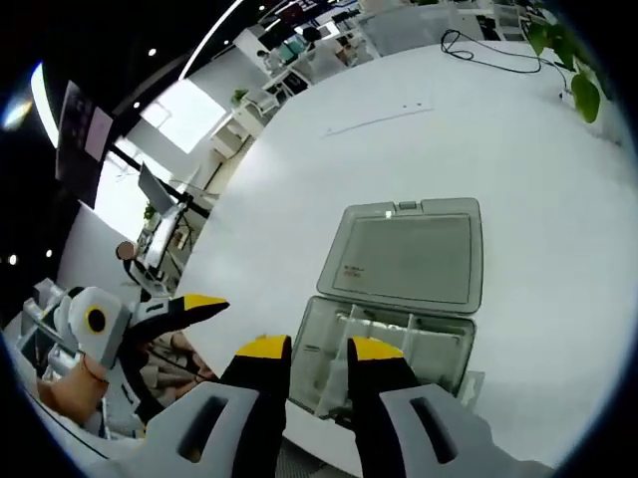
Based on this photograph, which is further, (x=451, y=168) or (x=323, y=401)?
(x=451, y=168)

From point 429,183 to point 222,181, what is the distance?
4078 mm

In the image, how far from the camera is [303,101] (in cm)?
77.9

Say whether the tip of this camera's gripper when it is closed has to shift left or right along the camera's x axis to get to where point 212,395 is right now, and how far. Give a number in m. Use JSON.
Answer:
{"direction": "left", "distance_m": 0.040}

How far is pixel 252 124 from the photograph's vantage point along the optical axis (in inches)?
127.42

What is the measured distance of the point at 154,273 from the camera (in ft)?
8.128

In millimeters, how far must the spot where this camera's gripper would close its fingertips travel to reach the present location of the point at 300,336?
83

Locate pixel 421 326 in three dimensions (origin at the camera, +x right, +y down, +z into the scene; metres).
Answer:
(0.095, 0.077, 0.171)

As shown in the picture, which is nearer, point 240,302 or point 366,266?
point 366,266

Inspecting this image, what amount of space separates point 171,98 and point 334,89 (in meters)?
5.195

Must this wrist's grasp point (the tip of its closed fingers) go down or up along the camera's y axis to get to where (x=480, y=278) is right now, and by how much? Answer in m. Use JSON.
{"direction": "up", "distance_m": 0.034}

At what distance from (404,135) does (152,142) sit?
16.992 ft

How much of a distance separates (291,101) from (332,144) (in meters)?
0.742

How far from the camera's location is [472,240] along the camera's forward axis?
0.518ft

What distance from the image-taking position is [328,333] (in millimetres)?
228

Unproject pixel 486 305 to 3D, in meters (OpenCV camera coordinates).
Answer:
(0.155, 0.057, 0.144)

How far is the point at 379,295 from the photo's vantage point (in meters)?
0.189

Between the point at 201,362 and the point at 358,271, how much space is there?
77.7 cm

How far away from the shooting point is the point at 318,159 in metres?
0.427

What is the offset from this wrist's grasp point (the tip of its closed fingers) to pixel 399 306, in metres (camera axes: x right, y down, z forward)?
(0.062, -0.010, 0.036)

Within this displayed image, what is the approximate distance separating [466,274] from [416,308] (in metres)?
0.055

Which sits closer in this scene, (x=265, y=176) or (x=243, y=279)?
(x=243, y=279)

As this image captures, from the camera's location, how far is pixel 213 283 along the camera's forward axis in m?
0.446

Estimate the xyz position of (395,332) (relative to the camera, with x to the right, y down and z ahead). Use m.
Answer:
(0.074, 0.087, 0.187)

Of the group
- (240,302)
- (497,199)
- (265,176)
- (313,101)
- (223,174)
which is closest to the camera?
(497,199)

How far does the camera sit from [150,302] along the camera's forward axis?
175 mm

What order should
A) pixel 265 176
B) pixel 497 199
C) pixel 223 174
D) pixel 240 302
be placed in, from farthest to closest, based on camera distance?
pixel 223 174
pixel 265 176
pixel 240 302
pixel 497 199
